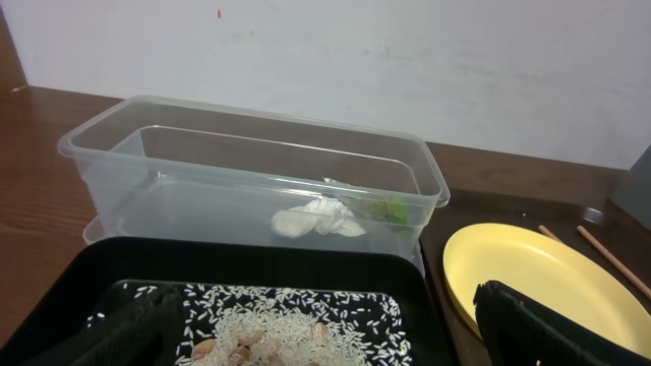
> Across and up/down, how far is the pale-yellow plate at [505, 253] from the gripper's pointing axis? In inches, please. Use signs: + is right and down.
[+8, +6]
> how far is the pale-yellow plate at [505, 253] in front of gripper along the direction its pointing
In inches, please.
9
